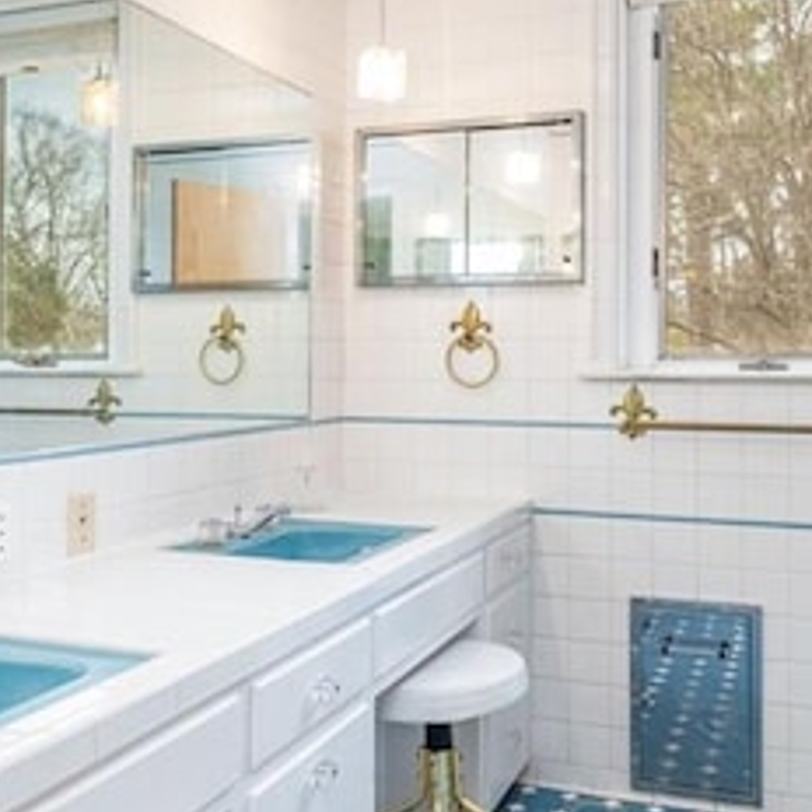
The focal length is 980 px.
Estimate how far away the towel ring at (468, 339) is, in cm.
281.6
